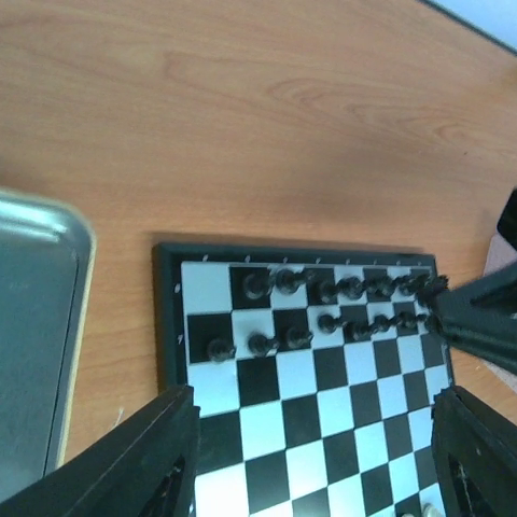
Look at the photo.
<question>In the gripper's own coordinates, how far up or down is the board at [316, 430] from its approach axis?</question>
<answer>Move 6.5 in down.</answer>
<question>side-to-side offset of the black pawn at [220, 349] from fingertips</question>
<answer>2.4 in left or so.</answer>
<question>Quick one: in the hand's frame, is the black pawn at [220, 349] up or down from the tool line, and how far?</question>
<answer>Move 3.6 in down.</answer>
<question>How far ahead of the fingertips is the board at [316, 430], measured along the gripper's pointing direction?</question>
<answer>Close to 6.0 in.</answer>
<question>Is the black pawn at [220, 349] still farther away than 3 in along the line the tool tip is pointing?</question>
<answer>yes</answer>
